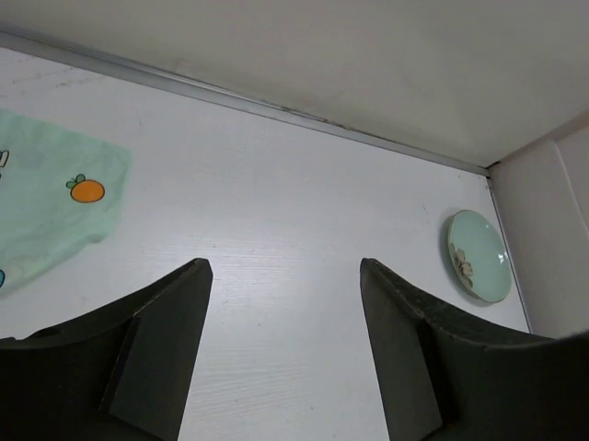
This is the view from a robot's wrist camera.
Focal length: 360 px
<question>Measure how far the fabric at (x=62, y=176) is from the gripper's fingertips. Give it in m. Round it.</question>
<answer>roughly 0.37 m</answer>
